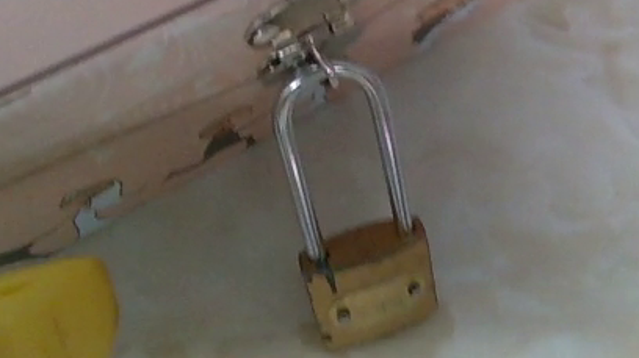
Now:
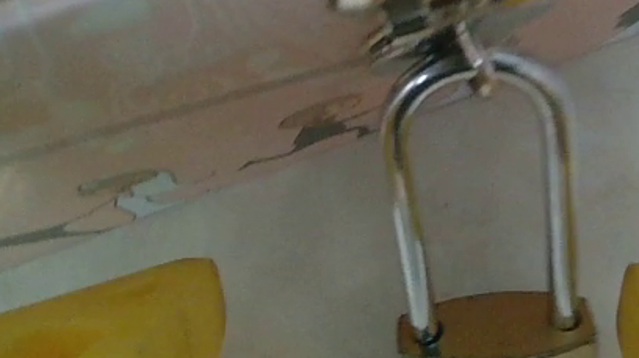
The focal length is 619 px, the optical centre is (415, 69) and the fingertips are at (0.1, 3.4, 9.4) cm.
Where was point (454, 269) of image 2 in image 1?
[329, 220]
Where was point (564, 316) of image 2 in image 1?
[406, 229]
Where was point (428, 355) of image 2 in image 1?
[322, 268]
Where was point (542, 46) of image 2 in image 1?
[365, 58]
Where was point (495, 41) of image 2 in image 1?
[335, 57]
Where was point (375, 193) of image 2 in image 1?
[263, 189]
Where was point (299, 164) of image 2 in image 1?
[206, 175]
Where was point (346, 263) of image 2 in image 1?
[251, 241]
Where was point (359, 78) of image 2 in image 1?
[254, 91]
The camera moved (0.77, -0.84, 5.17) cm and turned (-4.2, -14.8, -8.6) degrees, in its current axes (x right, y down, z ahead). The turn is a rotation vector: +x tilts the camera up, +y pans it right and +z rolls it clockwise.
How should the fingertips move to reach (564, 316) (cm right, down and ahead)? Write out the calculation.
Same point in image 1: (406, 229)
Lens distortion: small
Without the rotation = (406, 229) rotated by (4.2, 14.8, 8.6) degrees = (546, 194)
Parallax in y = 194 - 316 = -122 px
Pixels from centre = 194 - 69 = 125 px
Depth = (focal length * move down - pixels from centre * move ahead) / parallax = (619 * (-0.84) - 125 * 5.17) / (-122) = (-519.96 - 646.25) / (-122) = -1166.21 / (-122) = 9.6 cm
Right of the camera = (x - centre x) * depth / focal length = (564 - 415) * 9.6 / 619 = 2.3 cm
Down from the camera = (y - centre y) * depth / focal length = (316 - 69) * 9.6 / 619 = 3.8 cm
From the fingertips = (right, down, depth) - fingertips = (2.3, 3.8, 9.6) - (0.1, 3.4, 9.4) = (2.2, 0.4, 0.2) cm
Would the fingertips close on that exact spot? maybe
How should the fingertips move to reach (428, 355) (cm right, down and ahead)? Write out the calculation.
Same point in image 1: (322, 268)
Lens distortion: small
Without the rotation = (322, 268) rotated by (4.2, 14.8, 8.6) degrees = (458, 213)
Parallax in y = 213 - 355 = -142 px
Pixels from centre = 213 - 69 = 144 px
Depth = (focal length * move down - pixels from centre * move ahead) / parallax = (619 * (-0.84) - 144 * 5.17) / (-142) = (-519.96 - 744.48) / (-142) = -1264.44 / (-142) = 8.9 cm
Right of the camera = (x - centre x) * depth / focal length = (428 - 415) * 8.9 / 619 = 0.2 cm
Down from the camera = (y - centre y) * depth / focal length = (355 - 69) * 8.9 / 619 = 4.1 cm
From the fingertips = (right, down, depth) - fingertips = (0.2, 4.1, 8.9) - (0.1, 3.4, 9.4) = (0.1, 0.7, -0.5) cm
Would the fingertips close on that exact spot? yes
